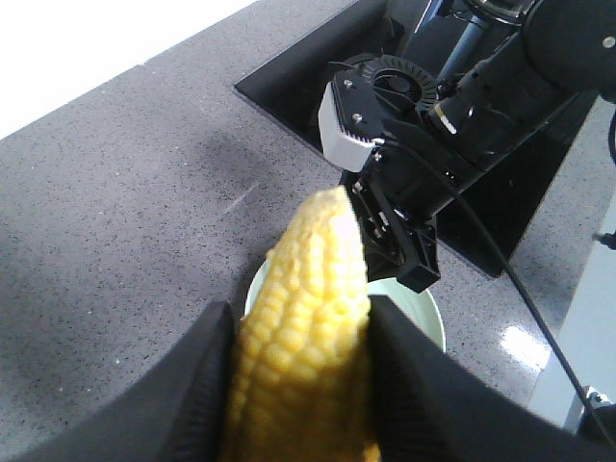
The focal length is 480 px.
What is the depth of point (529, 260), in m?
0.578
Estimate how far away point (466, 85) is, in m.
0.315
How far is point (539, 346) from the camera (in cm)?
51.6
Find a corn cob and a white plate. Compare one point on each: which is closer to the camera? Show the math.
Corn cob: pixel (298, 408), depth ≈ 9.8 cm
White plate: pixel (420, 308), depth ≈ 49.1 cm
Compare the depths: 9.8 < 49.1
Answer: corn cob
